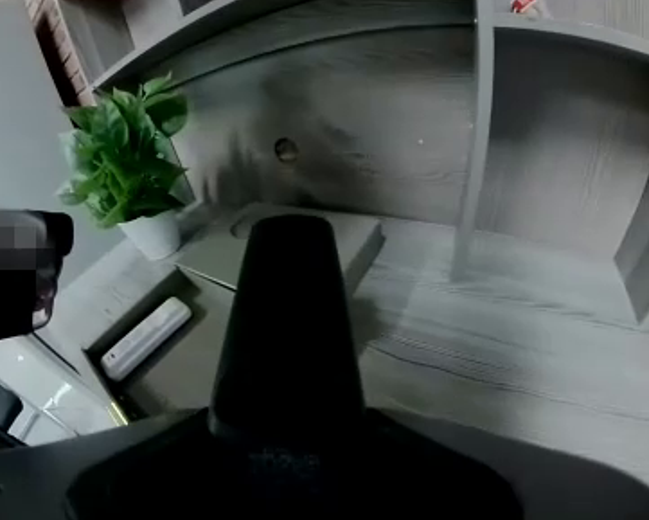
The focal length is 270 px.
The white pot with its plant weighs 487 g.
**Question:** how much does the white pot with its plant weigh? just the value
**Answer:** 487 g

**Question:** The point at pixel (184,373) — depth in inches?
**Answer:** 10.3

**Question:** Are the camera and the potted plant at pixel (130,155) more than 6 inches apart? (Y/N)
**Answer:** Y

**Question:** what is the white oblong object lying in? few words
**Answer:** an open grey compartment

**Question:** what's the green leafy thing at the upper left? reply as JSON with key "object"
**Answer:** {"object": "potted plant"}

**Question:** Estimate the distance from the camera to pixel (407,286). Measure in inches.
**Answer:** 13.2

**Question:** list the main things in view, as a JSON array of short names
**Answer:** ["potted plant", "grey wood-grain desk", "shelf dividers", "grey box", "white oblong object", "black gripper"]

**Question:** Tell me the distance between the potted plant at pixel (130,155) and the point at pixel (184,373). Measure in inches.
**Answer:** 11.4

